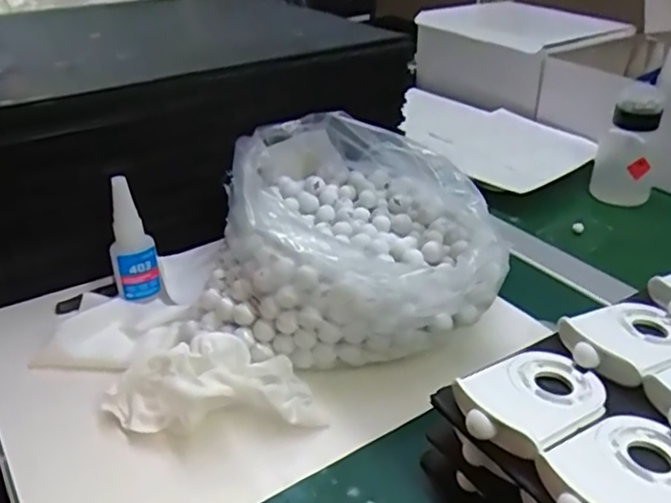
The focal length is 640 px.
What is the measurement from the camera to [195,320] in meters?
0.468

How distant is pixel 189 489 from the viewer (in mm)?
383

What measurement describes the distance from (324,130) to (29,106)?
0.247 metres

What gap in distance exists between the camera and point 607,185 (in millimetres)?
714

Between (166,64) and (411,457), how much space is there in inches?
18.03

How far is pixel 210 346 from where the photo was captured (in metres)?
0.418

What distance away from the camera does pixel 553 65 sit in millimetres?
835

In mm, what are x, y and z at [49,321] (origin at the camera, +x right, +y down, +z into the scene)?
(-228, 56, 507)

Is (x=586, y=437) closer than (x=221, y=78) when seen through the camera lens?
Yes

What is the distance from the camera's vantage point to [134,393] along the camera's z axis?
418 millimetres

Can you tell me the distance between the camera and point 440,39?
1.064m

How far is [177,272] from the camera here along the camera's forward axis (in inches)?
22.73

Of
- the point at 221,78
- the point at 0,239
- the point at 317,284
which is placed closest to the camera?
the point at 317,284

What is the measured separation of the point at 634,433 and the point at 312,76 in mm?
408

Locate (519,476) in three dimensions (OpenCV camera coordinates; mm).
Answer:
(92, 113, 320)

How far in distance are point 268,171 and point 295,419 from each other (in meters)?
0.256

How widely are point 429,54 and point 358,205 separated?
61.7 cm

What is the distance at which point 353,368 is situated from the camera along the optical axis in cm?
46.4

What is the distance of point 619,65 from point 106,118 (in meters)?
0.735

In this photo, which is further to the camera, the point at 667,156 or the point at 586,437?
the point at 667,156

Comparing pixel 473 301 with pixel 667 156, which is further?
pixel 667 156

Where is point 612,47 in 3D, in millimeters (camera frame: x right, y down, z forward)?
(389, -287, 896)

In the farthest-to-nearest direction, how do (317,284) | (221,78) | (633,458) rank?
1. (221,78)
2. (317,284)
3. (633,458)
